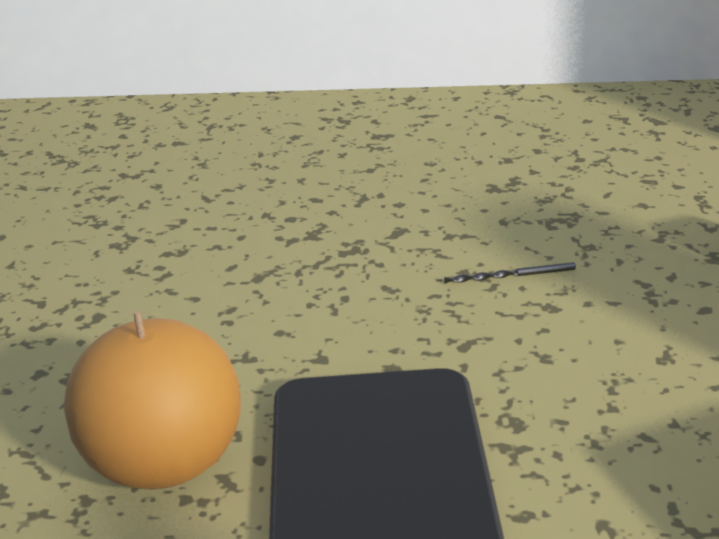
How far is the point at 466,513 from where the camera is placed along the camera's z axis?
14.34 inches

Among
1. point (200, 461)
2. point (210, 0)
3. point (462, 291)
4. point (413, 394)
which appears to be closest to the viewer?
point (200, 461)

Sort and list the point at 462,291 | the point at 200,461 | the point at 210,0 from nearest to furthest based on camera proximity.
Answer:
the point at 200,461, the point at 462,291, the point at 210,0

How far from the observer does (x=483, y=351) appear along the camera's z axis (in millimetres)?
459

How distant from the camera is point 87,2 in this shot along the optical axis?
71.5cm

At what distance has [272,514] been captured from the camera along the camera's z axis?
0.370 meters

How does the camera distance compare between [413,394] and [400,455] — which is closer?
[400,455]

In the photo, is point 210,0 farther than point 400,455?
Yes

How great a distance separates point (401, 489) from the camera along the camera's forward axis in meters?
0.376

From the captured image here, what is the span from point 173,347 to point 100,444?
0.132ft

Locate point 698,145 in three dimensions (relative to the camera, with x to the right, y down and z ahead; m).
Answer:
(0.195, -0.071, 0.625)

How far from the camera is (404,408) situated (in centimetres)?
41.5

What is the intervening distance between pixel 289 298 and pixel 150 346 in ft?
0.453

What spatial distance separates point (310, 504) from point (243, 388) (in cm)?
8.7

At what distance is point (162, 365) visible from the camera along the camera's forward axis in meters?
0.368

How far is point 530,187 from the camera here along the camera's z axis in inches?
23.25

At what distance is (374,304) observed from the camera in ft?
1.628

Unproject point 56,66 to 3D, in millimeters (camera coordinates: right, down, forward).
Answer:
(-206, -138, 739)

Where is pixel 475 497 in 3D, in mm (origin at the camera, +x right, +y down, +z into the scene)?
(40, 78, 370)

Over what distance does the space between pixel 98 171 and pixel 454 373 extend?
29.8 cm

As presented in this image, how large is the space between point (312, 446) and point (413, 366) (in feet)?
0.235

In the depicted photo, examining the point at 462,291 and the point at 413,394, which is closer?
the point at 413,394

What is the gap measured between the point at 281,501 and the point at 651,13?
0.456 meters
